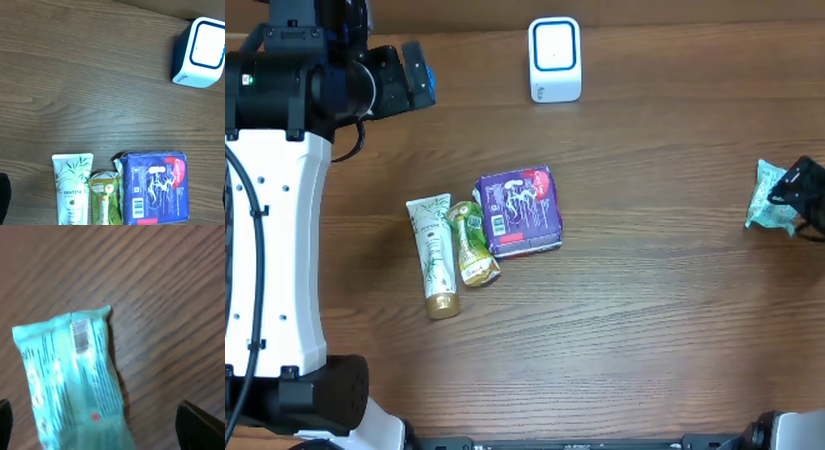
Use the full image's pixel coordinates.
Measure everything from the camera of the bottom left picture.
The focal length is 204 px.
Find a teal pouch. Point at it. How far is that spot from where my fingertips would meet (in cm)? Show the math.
Where the fingertips would meet: at (92, 411), depth ≈ 9.5 cm
Teal pouch: at (73, 384), depth ≈ 15.0 cm
Forward = object depth - fingertip depth = 15.0 - 9.5 = 5.5 cm
Right of the fingertips ≈ -1.4 cm
Down from the fingertips ≈ 0.0 cm
Straight-line distance = sqrt(forward^2 + right^2 + down^2) = sqrt(5.5^2 + (-1.4)^2 + 0.0^2) = 5.7 cm
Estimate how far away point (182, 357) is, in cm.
15.5
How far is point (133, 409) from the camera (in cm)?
16.0
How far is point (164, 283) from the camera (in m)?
0.162
